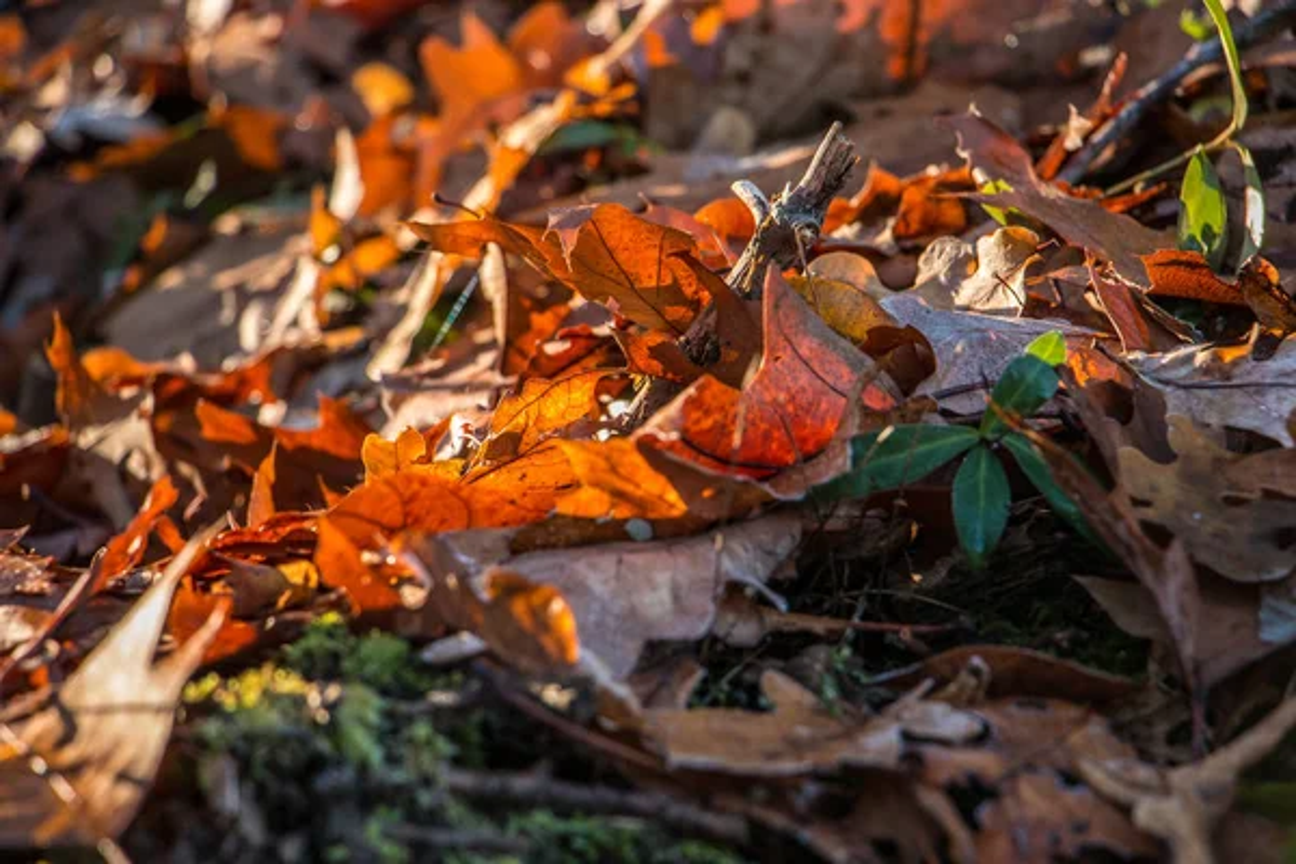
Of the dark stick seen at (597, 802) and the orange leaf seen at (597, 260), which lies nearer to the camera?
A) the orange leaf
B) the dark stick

B)

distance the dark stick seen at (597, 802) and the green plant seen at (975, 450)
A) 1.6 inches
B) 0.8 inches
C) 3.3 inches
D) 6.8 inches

D)

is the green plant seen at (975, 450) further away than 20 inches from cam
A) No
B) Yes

B)

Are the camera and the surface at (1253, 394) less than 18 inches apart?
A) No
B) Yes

A)

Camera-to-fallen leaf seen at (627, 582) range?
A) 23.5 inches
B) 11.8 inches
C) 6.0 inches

A)

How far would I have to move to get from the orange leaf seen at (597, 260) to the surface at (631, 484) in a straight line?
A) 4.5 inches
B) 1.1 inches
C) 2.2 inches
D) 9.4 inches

A)

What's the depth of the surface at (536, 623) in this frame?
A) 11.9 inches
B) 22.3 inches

B)

